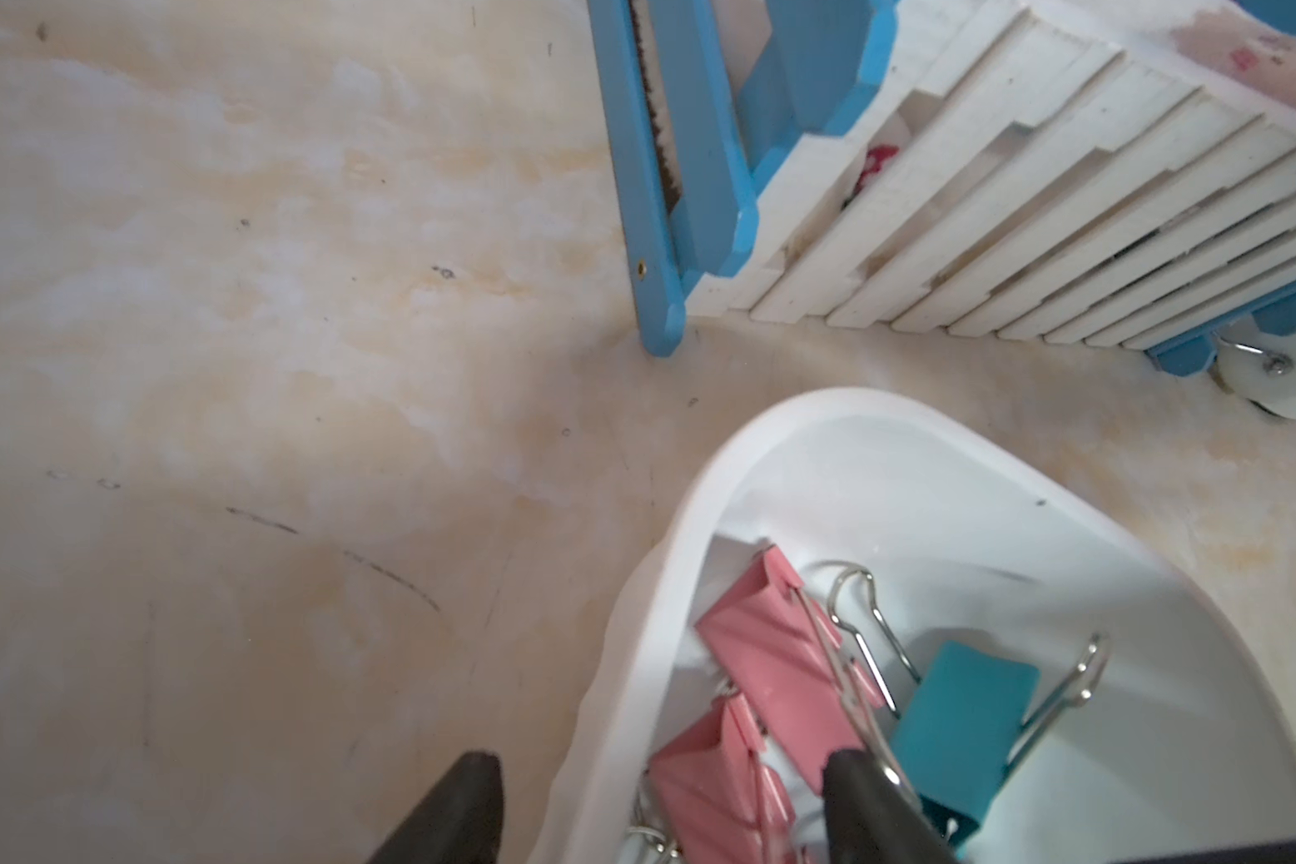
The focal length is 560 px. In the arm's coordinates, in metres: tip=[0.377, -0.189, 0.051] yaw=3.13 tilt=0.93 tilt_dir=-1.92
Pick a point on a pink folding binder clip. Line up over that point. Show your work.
Pink folding binder clip: at (718, 791)
Spot straight below the gripper: (585, 766)
Offset right in the picture: about 0.026 m
Offset up in the picture: about -0.004 m
Picture right, in the arm's axes = (cos(yaw), sin(yaw)) = (cos(3.13), sin(3.13)) = (-1.000, 0.012)
Picture up, in the arm's axes = (-sin(yaw), cos(yaw)) = (-0.012, -1.000)
Move = offset right * picture right + offset up * picture up = 0.026 * (-1.000, 0.012) + (-0.004) * (-0.012, -1.000) = (-0.026, 0.004) m
New position = tip + move = (0.377, -0.189) + (-0.026, 0.004) = (0.351, -0.185) m
Distance to move = sqrt((-0.026)^2 + 0.004^2) = 0.026 m
Already lined up (within 0.02 m)? 0.026 >= 0.02, so no
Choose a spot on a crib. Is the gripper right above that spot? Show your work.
Crib: at (1101, 197)
Spot straight below the gripper: (585, 766)
Offset right in the picture: about 0.124 m
Offset up in the picture: about 0.138 m
Picture right, in the arm's axes = (cos(yaw), sin(yaw)) = (cos(3.13), sin(3.13)) = (-1.000, 0.012)
Picture up, in the arm's axes = (-sin(yaw), cos(yaw)) = (-0.012, -1.000)
Move = offset right * picture right + offset up * picture up = 0.124 * (-1.000, 0.012) + 0.138 * (-0.012, -1.000) = (-0.126, -0.137) m
New position = tip + move = (0.377, -0.189) + (-0.126, -0.137) = (0.251, -0.326) m
Distance to move = sqrt((-0.126)^2 + (-0.137)^2) = 0.186 m
Lined up (within 0.02 m)? 0.186 >= 0.02, so no
